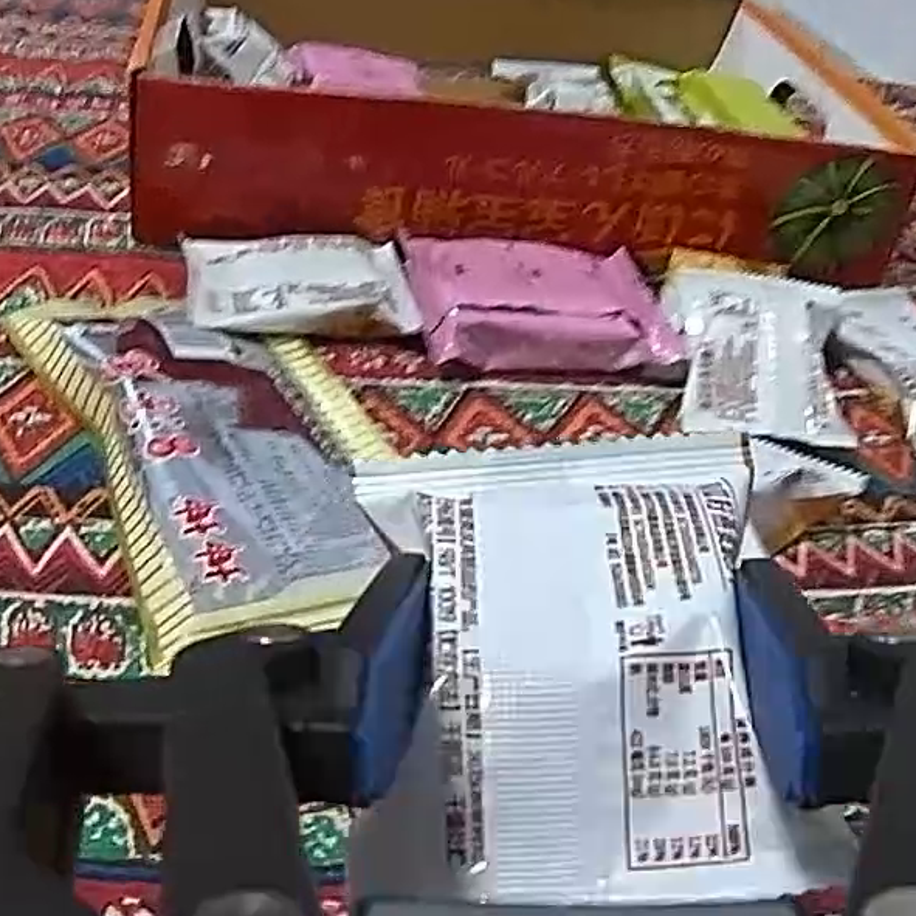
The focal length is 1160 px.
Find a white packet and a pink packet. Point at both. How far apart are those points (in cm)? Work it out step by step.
White packet: pixel (334, 285), depth ~ 40.1 cm
Pink packet: pixel (498, 307), depth ~ 39.4 cm
Gap across the image ~ 5.9 cm
Depth gap = 40.1 - 39.4 = 0.7 cm
Total distance = sqrt(gap across the image**2 + depth gap**2) = sqrt(5.9**2 + 0.7**2) = 5.9 cm
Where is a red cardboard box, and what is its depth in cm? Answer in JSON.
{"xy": [222, 160], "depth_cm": 40.5}
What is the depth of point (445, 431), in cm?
36.0
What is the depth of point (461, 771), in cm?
12.7
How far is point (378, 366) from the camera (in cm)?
38.4
